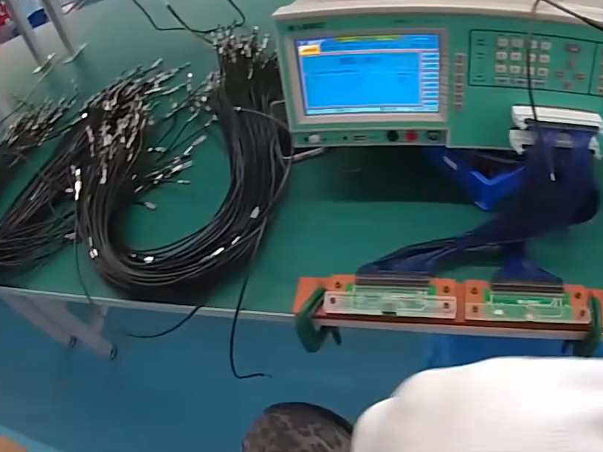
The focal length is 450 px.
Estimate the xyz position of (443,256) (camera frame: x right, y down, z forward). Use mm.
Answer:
(158, 33, 487)

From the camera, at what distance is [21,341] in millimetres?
1480

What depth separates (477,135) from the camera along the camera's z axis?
1.570 ft

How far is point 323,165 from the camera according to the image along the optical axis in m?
0.647

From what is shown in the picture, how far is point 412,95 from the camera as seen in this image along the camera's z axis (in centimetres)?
47.7

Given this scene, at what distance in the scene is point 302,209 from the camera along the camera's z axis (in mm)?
607

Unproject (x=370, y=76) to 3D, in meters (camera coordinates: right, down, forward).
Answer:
(0.070, -0.167, 0.478)

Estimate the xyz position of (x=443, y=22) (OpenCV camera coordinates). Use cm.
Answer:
(13.2, -21.0, 40.9)

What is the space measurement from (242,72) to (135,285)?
42.7 centimetres

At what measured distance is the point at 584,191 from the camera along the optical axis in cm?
40.7

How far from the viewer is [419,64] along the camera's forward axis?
0.454 meters

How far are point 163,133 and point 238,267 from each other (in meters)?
0.372

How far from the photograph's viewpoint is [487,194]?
19.96 inches

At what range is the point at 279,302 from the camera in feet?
1.722
